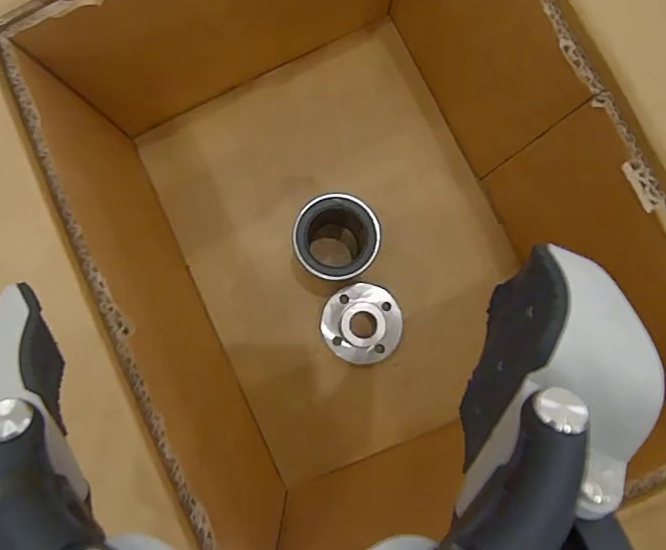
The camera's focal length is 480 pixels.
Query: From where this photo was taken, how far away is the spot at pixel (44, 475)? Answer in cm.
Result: Estimated at 7.1 cm.
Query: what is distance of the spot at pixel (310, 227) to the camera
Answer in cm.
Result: The depth is 29.2 cm.
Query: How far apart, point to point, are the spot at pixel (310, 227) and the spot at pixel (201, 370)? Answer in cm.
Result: About 10.7 cm.
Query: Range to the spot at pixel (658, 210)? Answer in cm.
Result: 19.8 cm.
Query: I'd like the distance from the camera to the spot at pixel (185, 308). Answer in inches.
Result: Its depth is about 11.6 in.
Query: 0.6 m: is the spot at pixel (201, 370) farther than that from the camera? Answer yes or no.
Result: No.
